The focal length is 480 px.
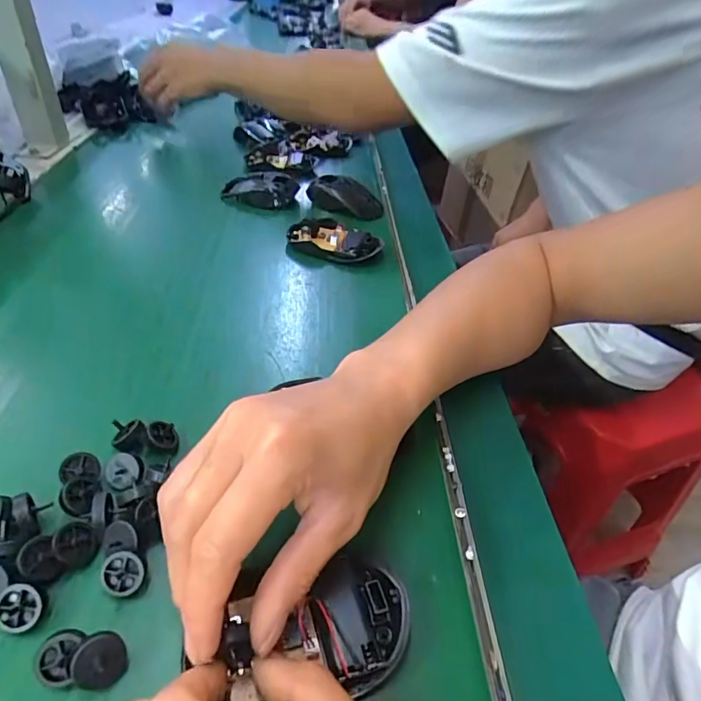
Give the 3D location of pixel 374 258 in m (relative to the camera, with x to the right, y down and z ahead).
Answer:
(0.023, -0.090, 0.463)

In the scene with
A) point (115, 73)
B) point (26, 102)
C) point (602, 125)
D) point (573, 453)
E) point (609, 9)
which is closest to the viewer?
point (609, 9)

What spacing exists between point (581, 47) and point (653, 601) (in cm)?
48.8

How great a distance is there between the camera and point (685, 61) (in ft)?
1.449

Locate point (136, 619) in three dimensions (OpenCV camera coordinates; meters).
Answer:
(-0.097, 0.122, 0.216)

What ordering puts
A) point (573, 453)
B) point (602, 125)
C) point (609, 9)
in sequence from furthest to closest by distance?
point (573, 453) > point (602, 125) > point (609, 9)

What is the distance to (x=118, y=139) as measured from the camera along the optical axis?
2.361 feet

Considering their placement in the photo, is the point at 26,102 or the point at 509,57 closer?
the point at 509,57

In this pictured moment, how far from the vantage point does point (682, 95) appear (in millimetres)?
478

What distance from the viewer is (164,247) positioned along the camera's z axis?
75.4 centimetres

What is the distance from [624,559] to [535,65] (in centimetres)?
91.5

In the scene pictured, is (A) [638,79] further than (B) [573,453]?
No

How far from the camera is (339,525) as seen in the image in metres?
0.202

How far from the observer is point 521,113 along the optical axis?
1.652 feet

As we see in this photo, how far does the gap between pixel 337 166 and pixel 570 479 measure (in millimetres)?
577

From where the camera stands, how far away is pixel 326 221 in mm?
502

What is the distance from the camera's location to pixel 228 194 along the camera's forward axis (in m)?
0.544

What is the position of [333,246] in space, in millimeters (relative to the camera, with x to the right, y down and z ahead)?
(-17, -102, 468)

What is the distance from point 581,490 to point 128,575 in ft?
2.184

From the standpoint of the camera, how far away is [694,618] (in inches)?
12.25

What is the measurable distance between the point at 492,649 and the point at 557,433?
1.775 feet

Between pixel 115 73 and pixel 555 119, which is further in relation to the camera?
pixel 115 73

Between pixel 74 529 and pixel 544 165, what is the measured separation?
61.5 cm
